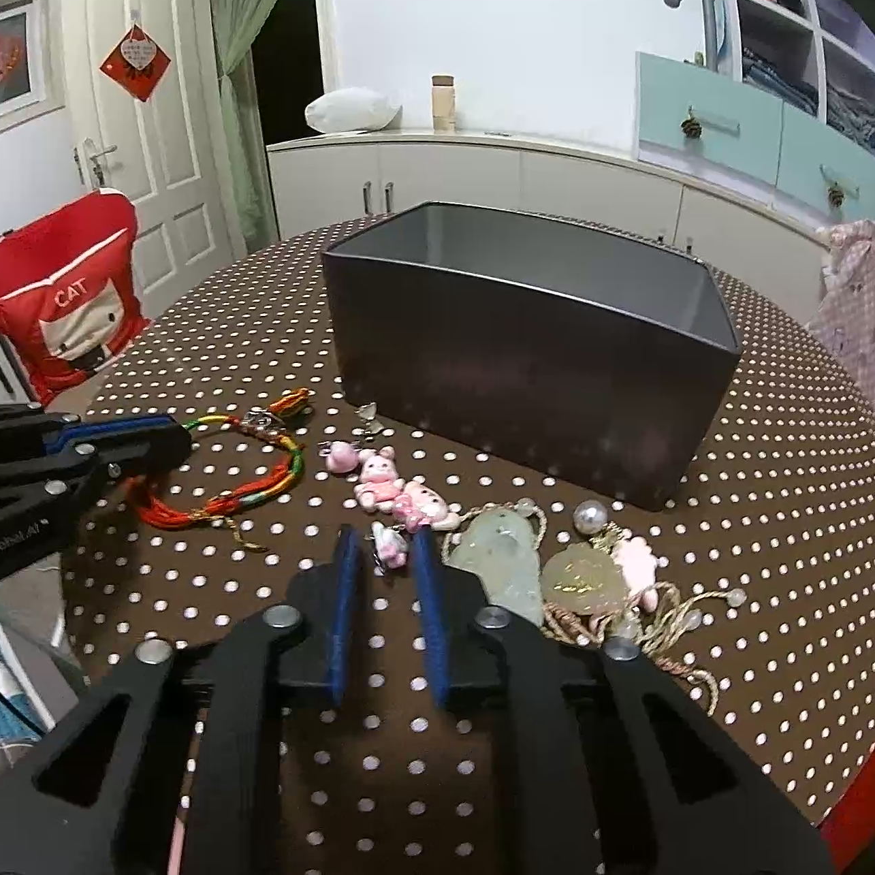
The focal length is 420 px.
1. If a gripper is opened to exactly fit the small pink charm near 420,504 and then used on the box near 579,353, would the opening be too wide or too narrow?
too narrow
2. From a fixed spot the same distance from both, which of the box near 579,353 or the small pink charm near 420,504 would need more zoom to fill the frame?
the small pink charm
